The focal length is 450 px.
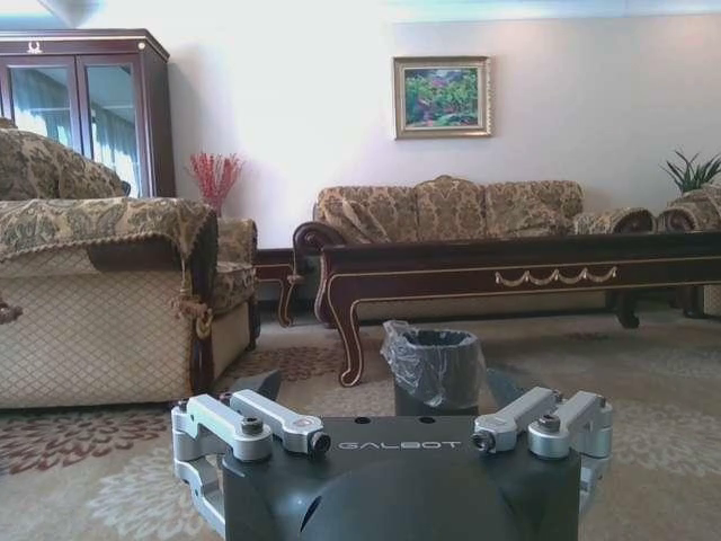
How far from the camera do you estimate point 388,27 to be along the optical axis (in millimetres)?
3585

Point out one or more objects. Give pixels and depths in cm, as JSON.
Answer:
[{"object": "trash bin", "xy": [434, 363], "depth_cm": 107.2}]

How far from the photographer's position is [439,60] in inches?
141.73

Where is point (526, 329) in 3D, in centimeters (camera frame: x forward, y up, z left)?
(247.5, -29.3, -91.6)

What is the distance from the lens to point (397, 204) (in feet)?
11.034

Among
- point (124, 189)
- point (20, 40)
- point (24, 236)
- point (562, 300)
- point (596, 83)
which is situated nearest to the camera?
point (24, 236)

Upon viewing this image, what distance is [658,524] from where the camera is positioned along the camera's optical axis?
2.528 ft

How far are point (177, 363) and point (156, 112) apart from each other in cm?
258.2

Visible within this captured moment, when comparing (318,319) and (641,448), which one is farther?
(318,319)

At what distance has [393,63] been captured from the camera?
11.774 feet

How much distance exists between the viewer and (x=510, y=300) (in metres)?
2.596

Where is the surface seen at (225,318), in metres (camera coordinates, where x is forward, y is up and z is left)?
(1.756, -0.163, 0.539)

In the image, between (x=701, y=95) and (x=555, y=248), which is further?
(x=701, y=95)

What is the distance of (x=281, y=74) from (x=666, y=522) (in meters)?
3.674

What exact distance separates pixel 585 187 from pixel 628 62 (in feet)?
3.607

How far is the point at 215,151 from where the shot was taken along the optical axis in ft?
11.763

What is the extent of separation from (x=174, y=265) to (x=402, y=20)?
320.4 centimetres

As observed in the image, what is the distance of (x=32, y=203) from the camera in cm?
123.6
